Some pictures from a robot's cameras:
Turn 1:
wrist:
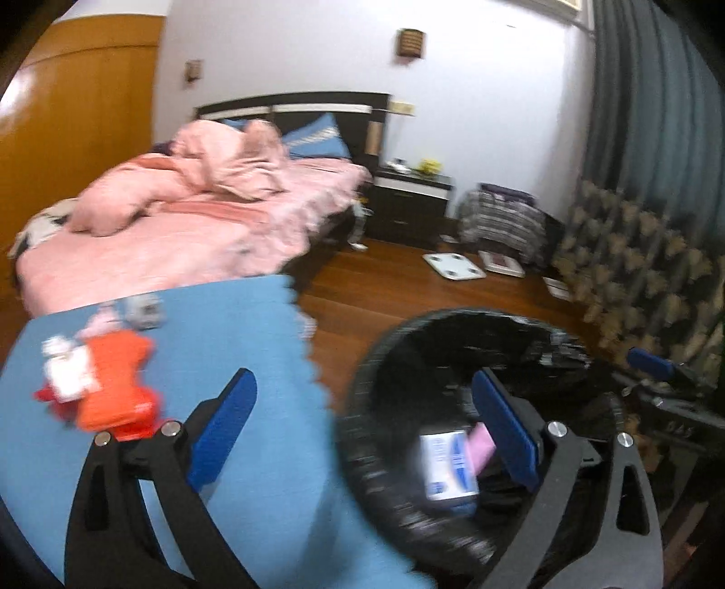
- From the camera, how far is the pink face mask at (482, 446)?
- About 30.6 cm.
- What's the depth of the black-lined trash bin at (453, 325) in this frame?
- About 36.5 cm.
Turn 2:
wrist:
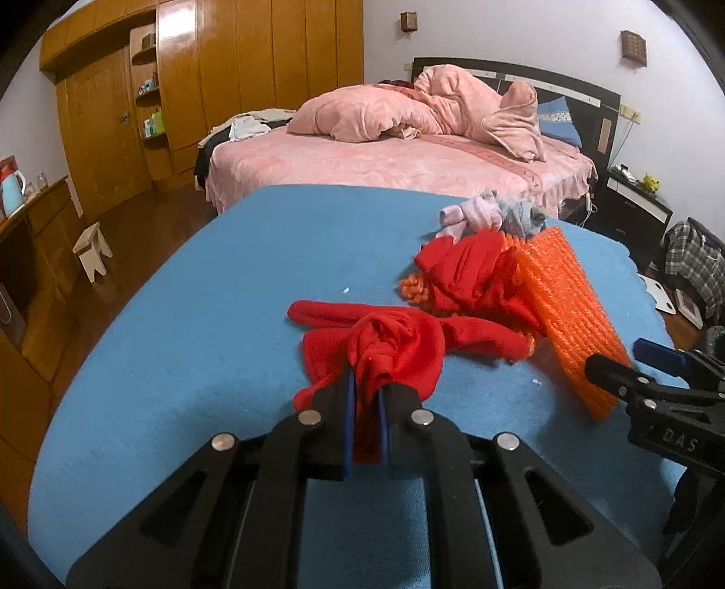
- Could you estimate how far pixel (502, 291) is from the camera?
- About 15.4 cm.
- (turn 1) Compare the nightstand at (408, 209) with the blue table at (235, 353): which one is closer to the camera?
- The blue table.
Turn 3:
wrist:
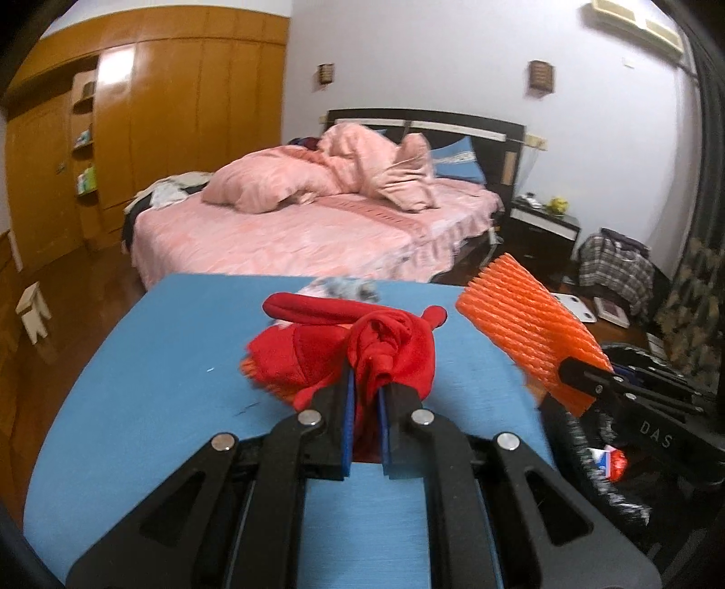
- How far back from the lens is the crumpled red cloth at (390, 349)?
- About 11.2 cm.
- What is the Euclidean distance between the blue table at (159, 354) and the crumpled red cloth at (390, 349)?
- About 32.4 cm.
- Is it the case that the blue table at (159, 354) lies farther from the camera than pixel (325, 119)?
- No.
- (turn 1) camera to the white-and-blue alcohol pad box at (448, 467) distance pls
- About 28.3 cm.
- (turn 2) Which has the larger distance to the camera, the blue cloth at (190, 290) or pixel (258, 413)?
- The blue cloth at (190, 290).
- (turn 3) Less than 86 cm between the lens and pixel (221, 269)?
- Yes.
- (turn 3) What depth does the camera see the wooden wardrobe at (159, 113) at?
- About 170.1 cm.
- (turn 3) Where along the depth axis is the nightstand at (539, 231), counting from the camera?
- About 147.4 cm.
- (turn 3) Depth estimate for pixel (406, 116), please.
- About 202.0 cm.
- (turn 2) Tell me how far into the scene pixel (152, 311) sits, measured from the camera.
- About 19.8 cm.
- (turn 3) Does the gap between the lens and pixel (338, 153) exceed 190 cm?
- No.
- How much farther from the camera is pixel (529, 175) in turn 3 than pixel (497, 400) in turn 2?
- 151.6 cm.
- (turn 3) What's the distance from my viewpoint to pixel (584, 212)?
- About 148.8 cm.
